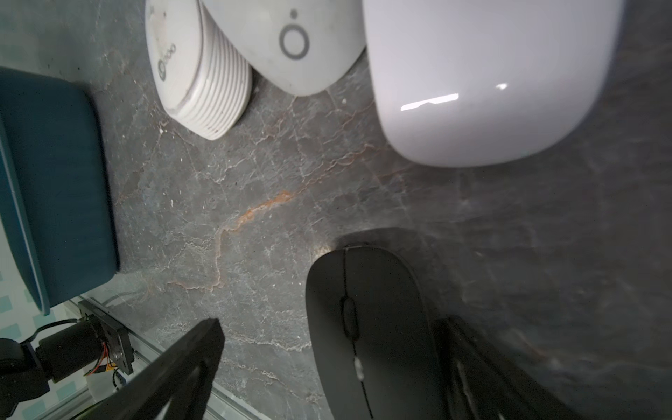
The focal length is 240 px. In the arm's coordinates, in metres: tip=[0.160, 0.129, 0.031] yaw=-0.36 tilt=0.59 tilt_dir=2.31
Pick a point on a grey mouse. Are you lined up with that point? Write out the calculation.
Grey mouse: pixel (287, 40)
Spot straight below the gripper: (340, 327)
Gap right in the image ~ -0.023 m
Gap up in the image ~ 0.107 m
Image right, in the arm's axes = (cos(yaw), sin(yaw)) = (cos(-0.36), sin(-0.36)) = (0.936, -0.352)
Image up, in the arm's axes = (-sin(yaw), cos(yaw)) = (0.352, 0.936)
Move = gap right * image right + gap up * image up = -0.023 * (0.936, -0.352) + 0.107 * (0.352, 0.936) = (0.016, 0.108) m
New position = tip + move = (0.160, 0.129) + (0.016, 0.108) = (0.176, 0.237) m
Distance to move = sqrt(0.016**2 + 0.108**2) = 0.109 m
Lined up (within 0.02 m)? 0.109 >= 0.02, so no
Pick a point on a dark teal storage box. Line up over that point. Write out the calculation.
Dark teal storage box: pixel (54, 181)
Spot straight below the gripper: (340, 327)
Gap right in the image ~ -0.314 m
Gap up in the image ~ 0.040 m
Image right, in the arm's axes = (cos(yaw), sin(yaw)) = (cos(-0.36), sin(-0.36)) = (0.936, -0.352)
Image up, in the arm's axes = (-sin(yaw), cos(yaw)) = (0.352, 0.936)
Move = gap right * image right + gap up * image up = -0.314 * (0.936, -0.352) + 0.040 * (0.352, 0.936) = (-0.280, 0.148) m
New position = tip + move = (0.160, 0.129) + (-0.280, 0.148) = (-0.120, 0.277) m
Distance to move = sqrt((-0.280)**2 + 0.148**2) = 0.317 m
Lined up already (within 0.02 m)? 0.317 >= 0.02, so no
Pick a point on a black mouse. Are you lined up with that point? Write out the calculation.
Black mouse: pixel (363, 287)
Spot straight below the gripper: (340, 327)
Gap right in the image ~ 0.009 m
Gap up in the image ~ 0.018 m
Image right, in the arm's axes = (cos(yaw), sin(yaw)) = (cos(-0.36), sin(-0.36)) = (0.936, -0.352)
Image up, in the arm's axes = (-sin(yaw), cos(yaw)) = (0.352, 0.936)
Move = gap right * image right + gap up * image up = 0.009 * (0.936, -0.352) + 0.018 * (0.352, 0.936) = (0.015, 0.014) m
New position = tip + move = (0.160, 0.129) + (0.015, 0.014) = (0.175, 0.143) m
Distance to move = sqrt(0.015**2 + 0.014**2) = 0.021 m
Lined up (within 0.02 m)? 0.021 >= 0.02, so no
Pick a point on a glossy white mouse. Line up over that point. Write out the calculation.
Glossy white mouse: pixel (483, 80)
Spot straight below the gripper: (340, 327)
Gap right in the image ~ 0.042 m
Gap up in the image ~ 0.086 m
Image right, in the arm's axes = (cos(yaw), sin(yaw)) = (cos(-0.36), sin(-0.36)) = (0.936, -0.352)
Image up, in the arm's axes = (-sin(yaw), cos(yaw)) = (0.352, 0.936)
Move = gap right * image right + gap up * image up = 0.042 * (0.936, -0.352) + 0.086 * (0.352, 0.936) = (0.070, 0.066) m
New position = tip + move = (0.160, 0.129) + (0.070, 0.066) = (0.230, 0.195) m
Distance to move = sqrt(0.070**2 + 0.066**2) = 0.096 m
Lined up already (within 0.02 m)? 0.096 >= 0.02, so no
